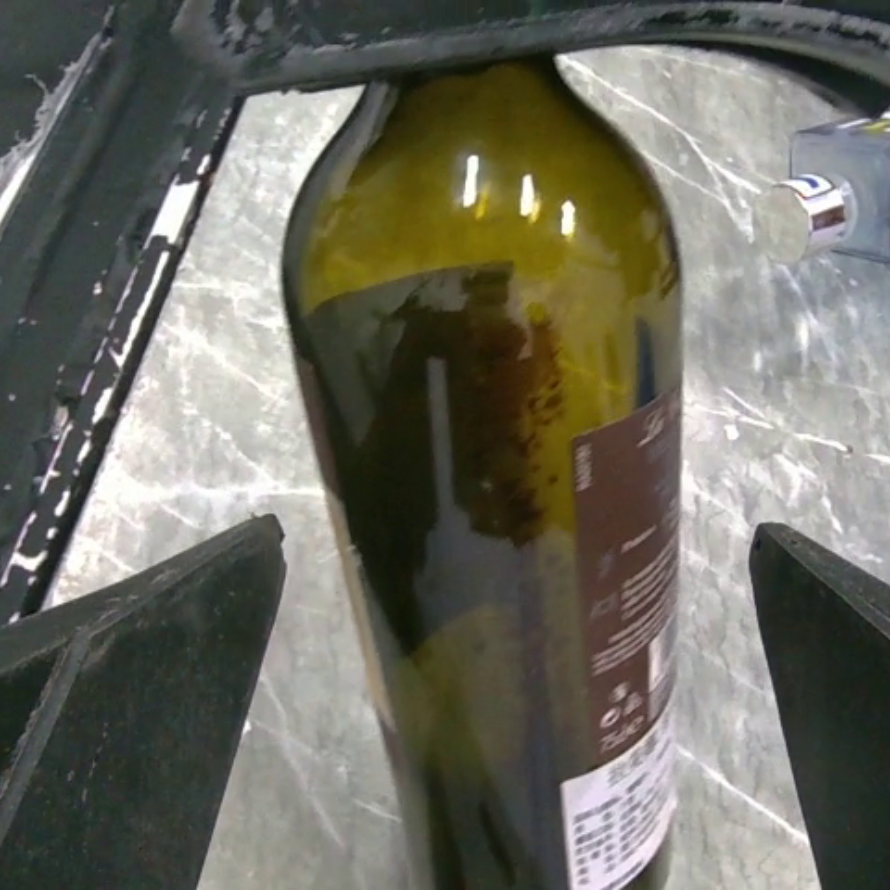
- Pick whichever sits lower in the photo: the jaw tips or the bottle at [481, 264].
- the jaw tips
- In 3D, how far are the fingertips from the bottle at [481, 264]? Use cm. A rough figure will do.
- 5 cm
